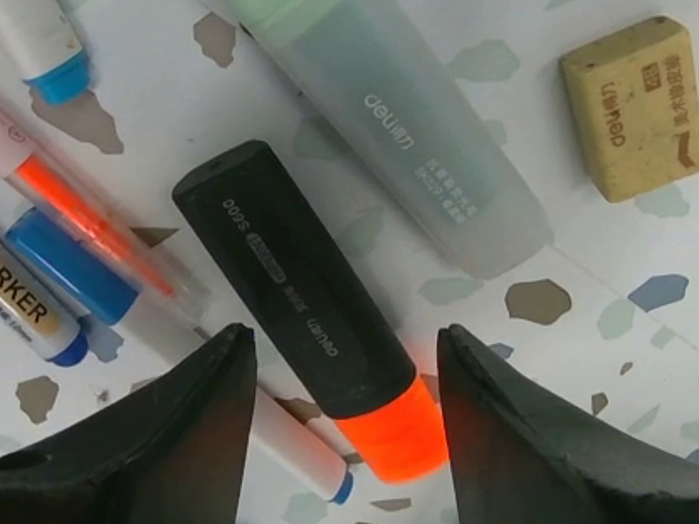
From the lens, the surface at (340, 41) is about 11.5 centimetres away.
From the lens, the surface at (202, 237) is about 14.3 centimetres away.
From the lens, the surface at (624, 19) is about 13.2 centimetres away.
